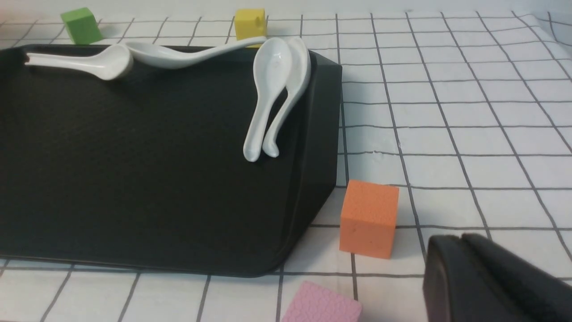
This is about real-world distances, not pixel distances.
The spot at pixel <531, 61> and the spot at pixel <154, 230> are 42 cm apart.
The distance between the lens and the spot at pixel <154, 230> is 29 cm.
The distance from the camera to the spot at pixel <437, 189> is 32 cm.
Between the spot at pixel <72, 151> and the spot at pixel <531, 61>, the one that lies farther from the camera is the spot at pixel <531, 61>.
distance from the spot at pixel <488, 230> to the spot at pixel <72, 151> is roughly 34 cm
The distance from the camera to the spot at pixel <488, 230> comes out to 29 cm.
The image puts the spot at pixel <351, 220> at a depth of 26 cm.
